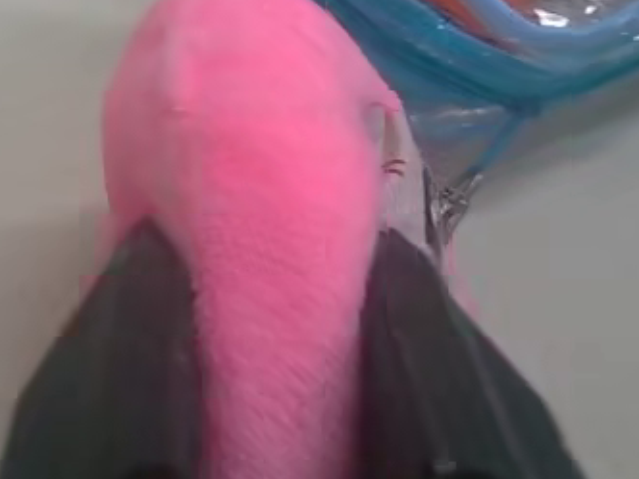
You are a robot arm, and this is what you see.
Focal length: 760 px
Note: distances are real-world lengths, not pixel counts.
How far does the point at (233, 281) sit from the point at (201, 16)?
Approx. 1.4 in

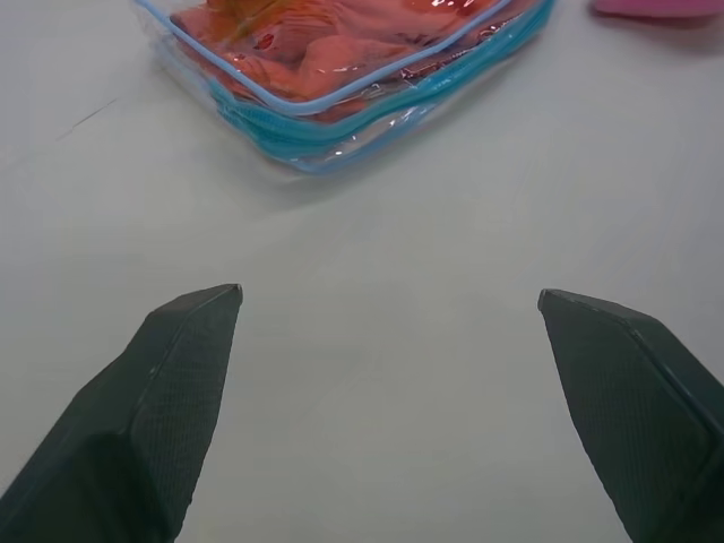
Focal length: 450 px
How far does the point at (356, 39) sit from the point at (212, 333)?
Approx. 8.6 in

